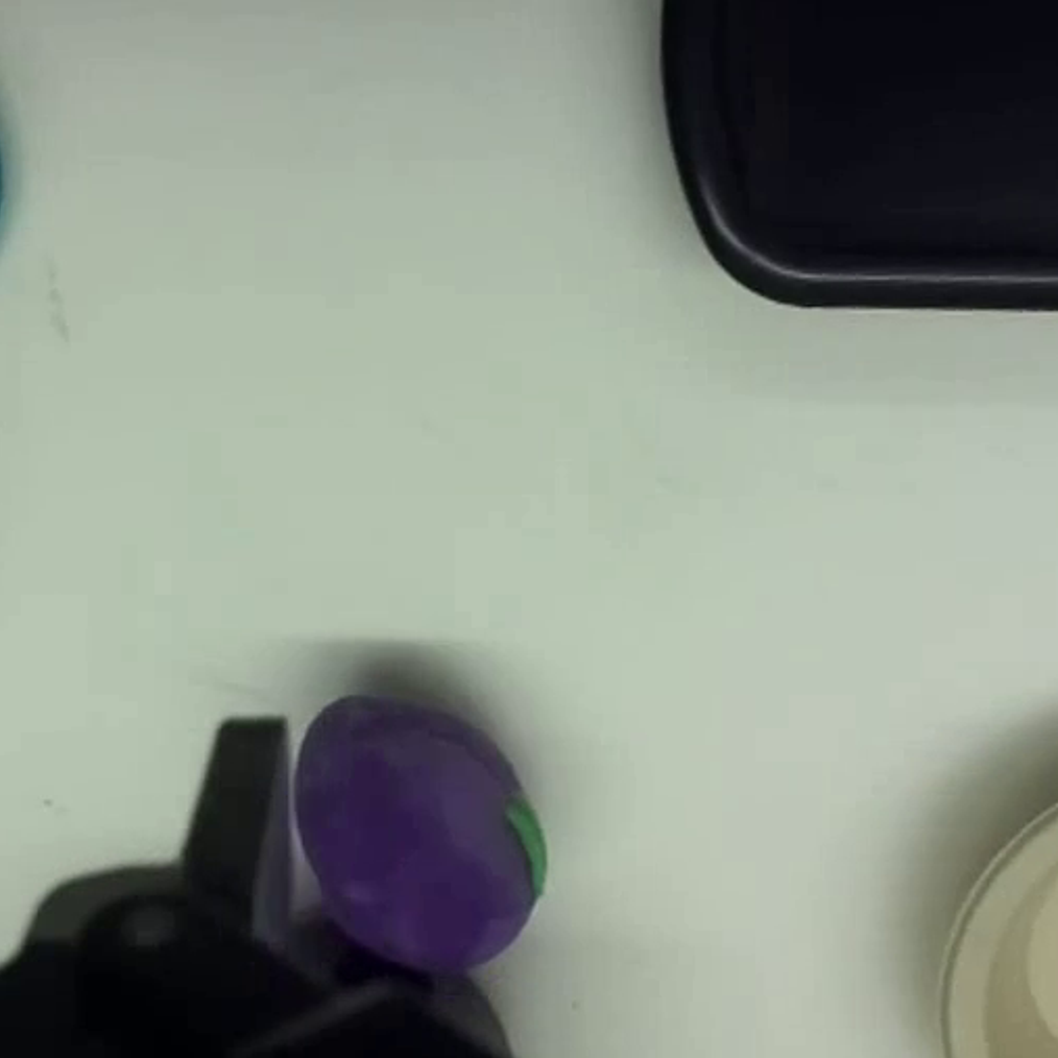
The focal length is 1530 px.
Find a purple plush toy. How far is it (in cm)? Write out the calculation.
Position in the image: (420, 835)
Edges: (370, 697), (468, 968)
Size in pixels = √((468 - 370)² + (968 - 697)²) = 288 px
Actual size ≈ 8.4 cm
Distance = focal length × actual size / size in pixels = 1530 × 8.4 / 288 = 44.6 cm
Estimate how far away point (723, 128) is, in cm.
42.9
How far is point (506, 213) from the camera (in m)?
0.461
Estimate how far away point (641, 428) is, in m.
0.469
